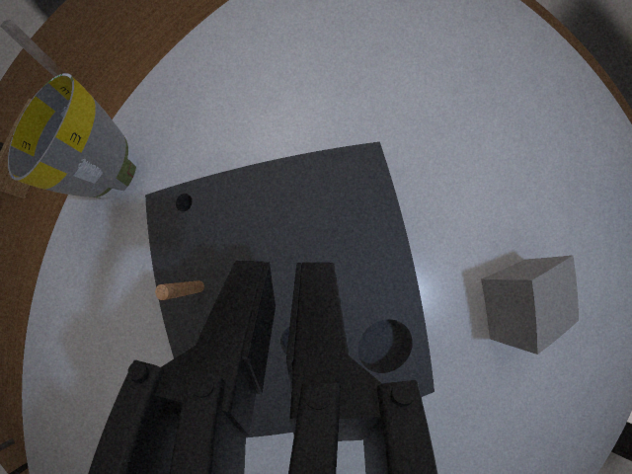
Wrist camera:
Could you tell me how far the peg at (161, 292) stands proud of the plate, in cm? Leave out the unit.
4.4

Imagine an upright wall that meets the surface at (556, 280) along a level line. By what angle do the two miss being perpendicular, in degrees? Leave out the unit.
0

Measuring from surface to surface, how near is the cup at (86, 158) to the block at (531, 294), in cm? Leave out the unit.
26.9

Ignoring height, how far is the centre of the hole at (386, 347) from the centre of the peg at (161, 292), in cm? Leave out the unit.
11.5

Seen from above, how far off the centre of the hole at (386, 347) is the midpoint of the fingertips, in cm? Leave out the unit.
6.9

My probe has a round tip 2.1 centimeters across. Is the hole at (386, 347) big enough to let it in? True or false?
True

